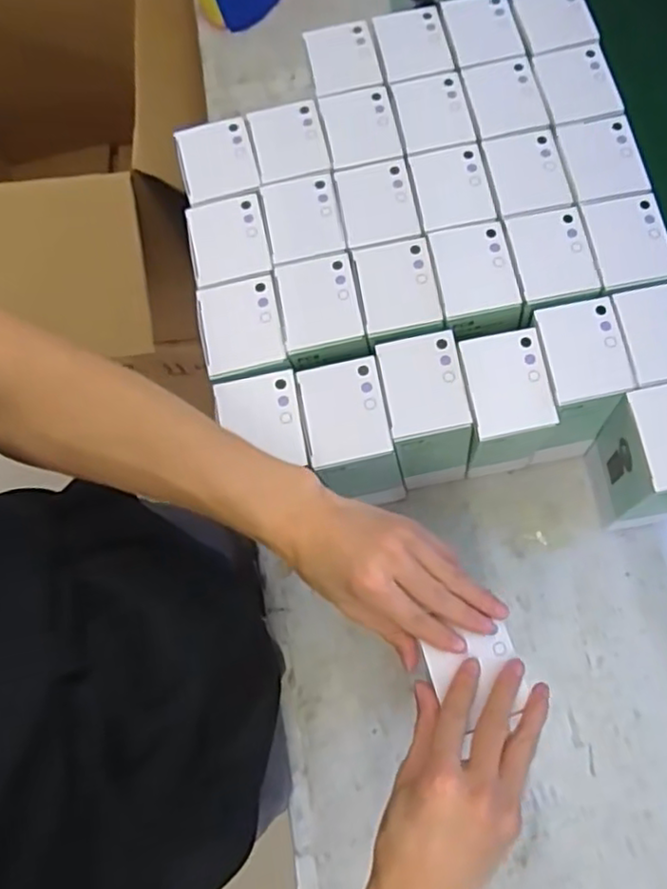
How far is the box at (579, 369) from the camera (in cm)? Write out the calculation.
Endpoints: (585, 300), (584, 451)
True span ≈ 12.7 cm
Span in the image = √((585 - 584)² + (451 - 300)²) = 151 px
Focal length ≈ 650 px
Depth = focal length · true span / span in the image = 650 · 12.7 / 151 = 54.7 cm
